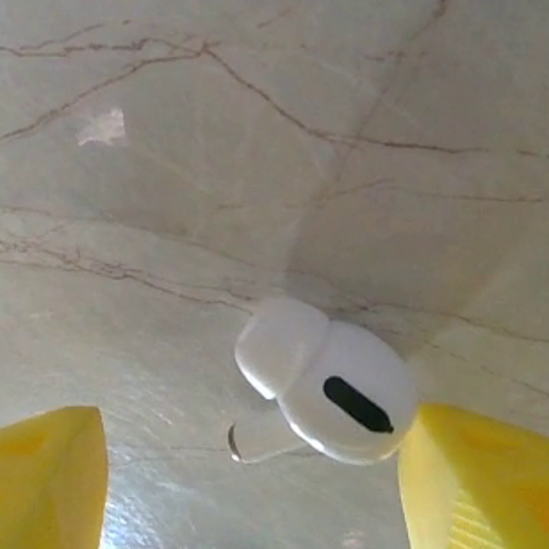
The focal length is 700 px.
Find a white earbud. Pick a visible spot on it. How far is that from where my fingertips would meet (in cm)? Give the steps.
Where the fingertips would meet: pixel (250, 441), depth ≈ 9.3 cm
White earbud: pixel (344, 389), depth ≈ 8.8 cm
Forward = object depth - fingertip depth = 8.8 - 9.3 = -0.5 cm
Right of the fingertips ≈ 1.2 cm
Down from the fingertips ≈ -0.8 cm
Straight-line distance = sqrt(forward^2 + right^2 + down^2) = sqrt((-0.5)^2 + 1.2^2 + (-0.8)^2) = 1.5 cm
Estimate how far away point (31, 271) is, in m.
0.101
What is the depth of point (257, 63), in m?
0.072
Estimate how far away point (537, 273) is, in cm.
7.8
